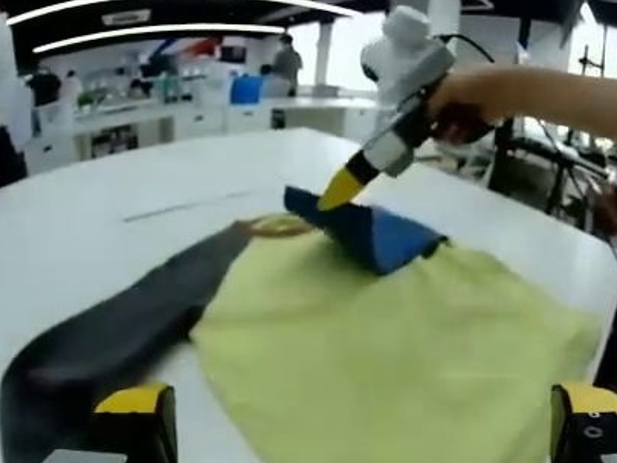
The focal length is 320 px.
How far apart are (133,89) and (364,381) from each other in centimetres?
589.4

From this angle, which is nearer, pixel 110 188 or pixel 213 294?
pixel 213 294

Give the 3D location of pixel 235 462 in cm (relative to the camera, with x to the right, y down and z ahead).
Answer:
(-5.0, 13.7, 15.7)

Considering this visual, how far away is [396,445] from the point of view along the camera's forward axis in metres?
0.164

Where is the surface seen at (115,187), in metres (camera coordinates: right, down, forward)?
(-0.421, -0.100, 0.607)

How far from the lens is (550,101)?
8.23 inches

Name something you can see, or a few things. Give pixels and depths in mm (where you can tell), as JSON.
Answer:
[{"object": "yellow shirt", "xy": [394, 367], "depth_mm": 224}, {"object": "white table", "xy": [43, 245]}, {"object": "blue sleeve", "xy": [379, 233]}]

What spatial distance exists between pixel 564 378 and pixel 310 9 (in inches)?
263.49

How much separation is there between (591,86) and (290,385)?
35.6 cm

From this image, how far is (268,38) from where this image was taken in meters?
5.607

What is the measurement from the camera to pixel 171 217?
46.9 centimetres

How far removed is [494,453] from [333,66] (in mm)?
6181

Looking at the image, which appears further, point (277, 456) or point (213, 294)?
point (213, 294)

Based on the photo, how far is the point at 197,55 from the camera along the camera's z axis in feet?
17.247

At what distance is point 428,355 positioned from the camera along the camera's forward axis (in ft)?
0.766

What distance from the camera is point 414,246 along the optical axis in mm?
382

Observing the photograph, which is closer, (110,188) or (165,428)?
(165,428)

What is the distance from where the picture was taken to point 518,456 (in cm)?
14.1
